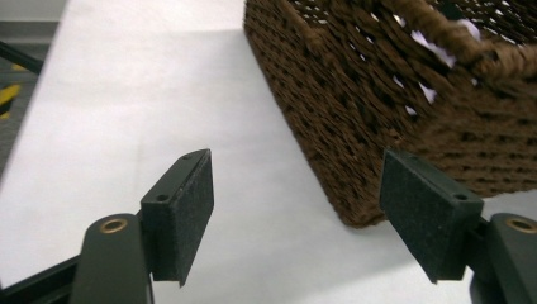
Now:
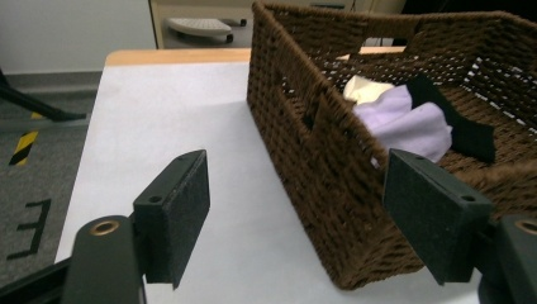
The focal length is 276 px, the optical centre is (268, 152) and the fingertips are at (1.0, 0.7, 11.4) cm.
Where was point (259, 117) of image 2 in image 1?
[257, 42]
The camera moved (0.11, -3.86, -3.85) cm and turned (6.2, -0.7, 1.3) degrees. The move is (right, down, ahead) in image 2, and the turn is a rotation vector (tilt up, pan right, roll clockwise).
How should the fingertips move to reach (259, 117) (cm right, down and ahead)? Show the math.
Same point in image 1: (257, 42)
Lens distortion: small
With the camera's turn undone = (257, 42) rotated by (-6.2, 0.7, -1.3) degrees = (259, 76)
Shift in y = 76 - 117 = -41 px
Pixels from centre = 76 - 152 = -76 px
Depth = (focal length × move down - pixels from centre × move ahead) / shift = (276 × (-3.86) - (-76) × (-3.85)) / (-41) = (-1065.36 - 292.6) / (-41) = -1357.96 / (-41) = 33.1 cm
Right of the camera = (x - centre x) × depth / focal length = (259 - 268) × 33.1 / 276 = -1.1 cm
Down from the camera = (y - centre y) × depth / focal length = (117 - 152) × 33.1 / 276 = -4.2 cm
From the fingertips = (right, down, depth) - fingertips = (-1.1, -4.2, 33.1) - (1.0, 0.7, 11.4) = (-2.1, -4.9, 21.7) cm
Between the fingers? no
